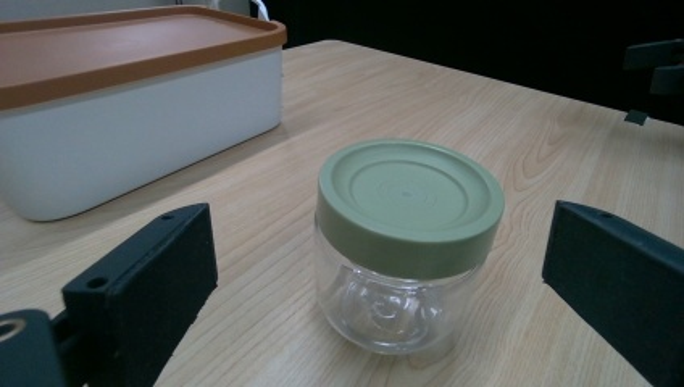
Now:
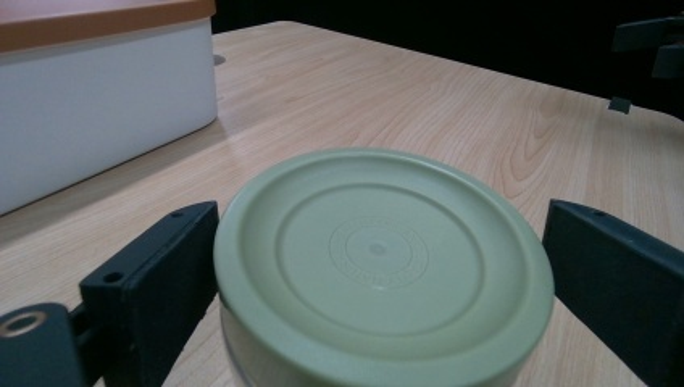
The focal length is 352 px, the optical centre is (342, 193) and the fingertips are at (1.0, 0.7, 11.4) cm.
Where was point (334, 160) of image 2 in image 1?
[381, 145]
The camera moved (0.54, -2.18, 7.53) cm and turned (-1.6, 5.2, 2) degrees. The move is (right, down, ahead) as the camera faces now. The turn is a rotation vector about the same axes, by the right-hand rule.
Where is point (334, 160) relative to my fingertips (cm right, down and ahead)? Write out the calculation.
In image 1: (381, 145)
Lens distortion: small
With the camera's turn undone = (381, 145) rotated by (1.6, -5.2, -2) degrees = (347, 134)
Shift in y = 134 − 160 = -26 px
Pixels from centre = 134 − 193 = -59 px
Depth = (focal length × move down − pixels from centre × move ahead) / shift = (352 × (-2.18) − (-59) × 7.53) / (-26) = (-767.36 − (-444.27)) / (-26) = -323.09 / (-26) = 12.4 cm
Right of the camera = (x − centre x) × depth / focal length = (334 − 342) × 12.4 / 352 = -0.3 cm
Down from the camera = (y − centre y) × depth / focal length = (160 − 193) × 12.4 / 352 = -1.2 cm
From the fingertips = (right, down, depth) − fingertips = (-0.3, -1.2, 12.4) − (1.0, 0.7, 11.4) = (-1.3, -1.9, 1.0) cm
Would the fingertips close on that exact spot? no
